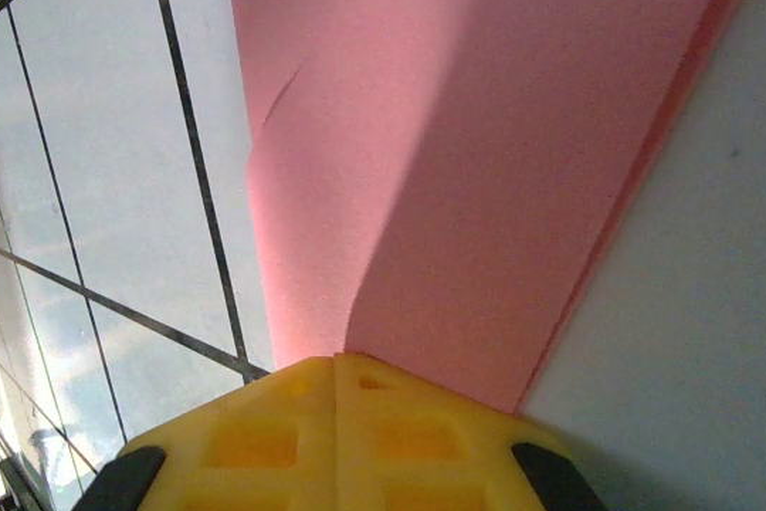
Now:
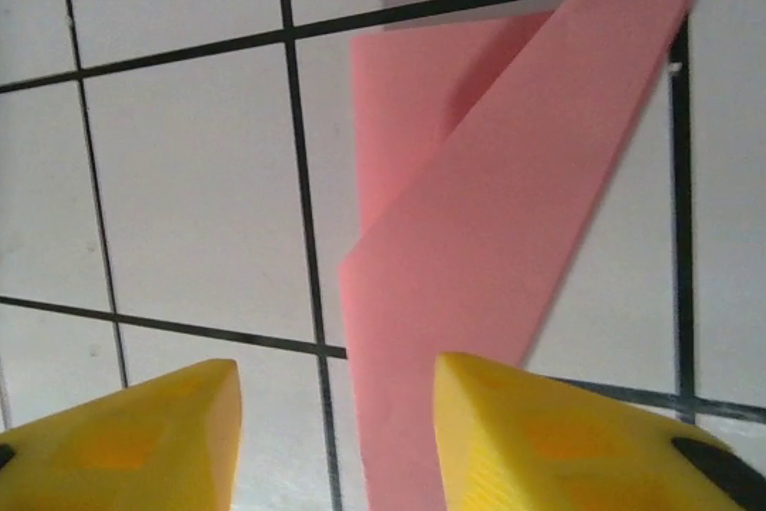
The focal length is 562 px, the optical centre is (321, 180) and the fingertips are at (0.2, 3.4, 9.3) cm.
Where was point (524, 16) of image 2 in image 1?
out of view
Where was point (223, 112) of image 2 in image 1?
[106, 21]
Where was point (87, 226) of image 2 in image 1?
[48, 185]
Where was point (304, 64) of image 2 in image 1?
out of view
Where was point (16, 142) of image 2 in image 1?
out of view
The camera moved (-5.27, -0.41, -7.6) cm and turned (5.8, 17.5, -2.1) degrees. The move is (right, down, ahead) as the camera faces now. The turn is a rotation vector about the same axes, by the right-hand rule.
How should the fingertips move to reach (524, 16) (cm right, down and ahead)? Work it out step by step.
Same point in image 1: out of view, so can't triangulate
Depth by eye ≈ 13.5 cm
Right of the camera = (x − centre x) × depth / focal length = (524 − 321) × 13.5 / 562 = 4.9 cm
Down from the camera = (y − centre y) × depth / focal length = (16 − 180) × 13.5 / 562 = -3.9 cm
Offset = (right, down, depth) − fingertips = (4.9, -3.9, 13.5) − (0.2, 3.4, 9.3) = (4.7, -7.3, 4.2) cm
Between the fingers? no
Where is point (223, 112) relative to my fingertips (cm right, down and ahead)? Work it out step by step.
Same point in image 1: (106, 21)
Lens distortion: small
Corrected for the turn = (106, 21) rotated by (-5.8, -17.5, 2.1) degrees = (-109, 45)
Parallax in x = -109 − 223 = -332 px
Pixels from centre = -109 − 321 = -430 px
Depth = (focal length × move right − pixels from centre × move ahead) / parallax = (562 × (-5.27) − (-430) × (-7.6)) / (-332) = (-2961.74 − 3268) / (-332) = -6229.74 / (-332) = 18.8 cm
Right of the camera = (x − centre x) × depth / focal length = (223 − 321) × 18.8 / 562 = -3.3 cm
Down from the camera = (y − centre y) × depth / focal length = (112 − 180) × 18.8 / 562 = -2.3 cm
Offset = (right, down, depth) − fingertips = (-3.3, -2.3, 18.8) − (0.2, 3.4, 9.3) = (-3.5, -5.7, 9.5) cm
Between the fingers? no
